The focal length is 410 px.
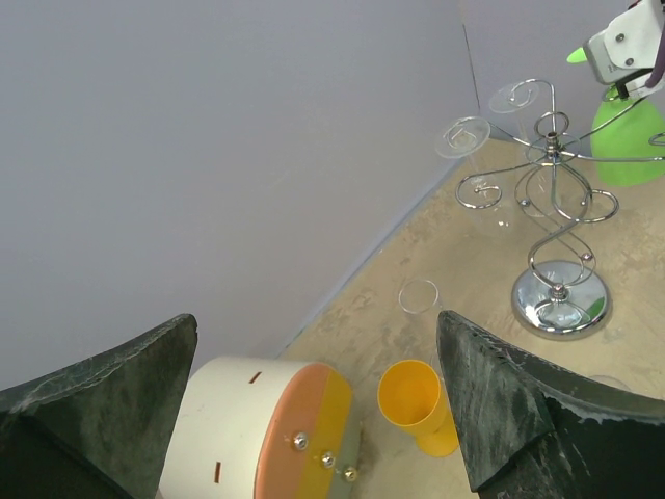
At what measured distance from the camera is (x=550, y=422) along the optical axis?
0.071 meters

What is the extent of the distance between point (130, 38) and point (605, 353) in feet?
2.600

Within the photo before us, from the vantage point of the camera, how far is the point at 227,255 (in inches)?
27.77

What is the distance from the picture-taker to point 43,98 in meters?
0.478

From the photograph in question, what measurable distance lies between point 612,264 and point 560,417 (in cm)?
74.3

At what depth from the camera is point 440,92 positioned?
35.32 inches

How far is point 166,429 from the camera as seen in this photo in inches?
4.79

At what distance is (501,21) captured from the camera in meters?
0.801

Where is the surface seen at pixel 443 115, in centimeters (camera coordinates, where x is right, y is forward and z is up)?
(24.3, 93.0, 31.6)

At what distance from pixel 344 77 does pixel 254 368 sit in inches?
20.58

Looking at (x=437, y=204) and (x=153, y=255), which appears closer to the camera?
(x=153, y=255)

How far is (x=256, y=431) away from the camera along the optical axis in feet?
1.504

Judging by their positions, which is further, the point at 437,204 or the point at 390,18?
the point at 437,204

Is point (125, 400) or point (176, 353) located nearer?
point (125, 400)

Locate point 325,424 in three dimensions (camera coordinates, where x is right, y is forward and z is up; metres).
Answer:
(-0.016, 0.540, -0.230)

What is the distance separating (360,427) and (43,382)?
60.8cm

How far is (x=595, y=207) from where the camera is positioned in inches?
29.84
